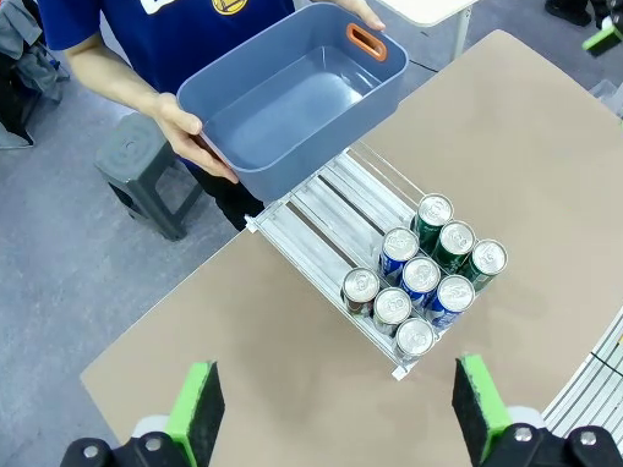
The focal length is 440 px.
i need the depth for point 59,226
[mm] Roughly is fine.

Its depth is about 1884 mm.

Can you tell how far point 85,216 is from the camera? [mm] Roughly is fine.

Depth: 1889 mm.

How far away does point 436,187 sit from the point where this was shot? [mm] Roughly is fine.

782 mm or so.

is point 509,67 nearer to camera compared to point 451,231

No.

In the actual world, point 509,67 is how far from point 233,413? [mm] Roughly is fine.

Roughly 902 mm.

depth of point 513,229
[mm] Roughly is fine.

Approximately 737 mm.

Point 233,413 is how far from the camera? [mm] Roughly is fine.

679 mm.

